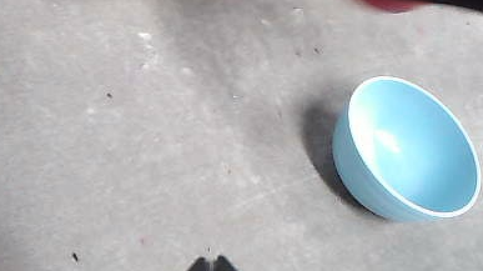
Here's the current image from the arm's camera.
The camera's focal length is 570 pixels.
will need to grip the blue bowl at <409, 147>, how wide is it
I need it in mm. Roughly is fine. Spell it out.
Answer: one hundred sixteen millimetres
